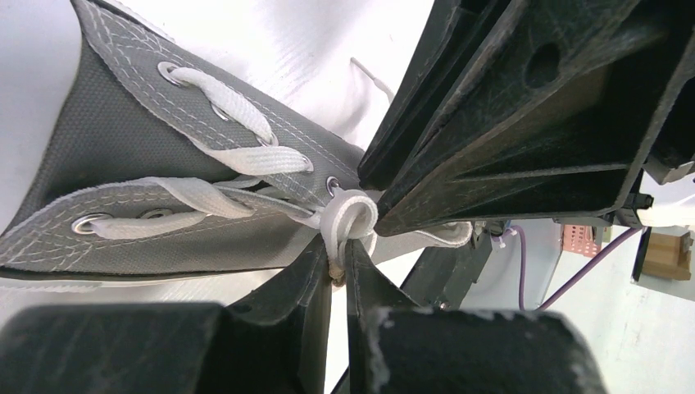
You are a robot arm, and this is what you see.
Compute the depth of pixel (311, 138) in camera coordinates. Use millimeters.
I'd say 139 millimeters.
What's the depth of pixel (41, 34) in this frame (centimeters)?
Roughly 8.2 centimeters.
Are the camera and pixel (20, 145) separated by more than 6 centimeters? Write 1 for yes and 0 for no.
1
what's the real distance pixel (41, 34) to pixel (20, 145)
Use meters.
Just about 0.026 meters.
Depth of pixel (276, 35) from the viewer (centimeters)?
Looks like 17.5 centimeters.
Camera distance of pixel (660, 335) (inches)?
About 80.2 inches.
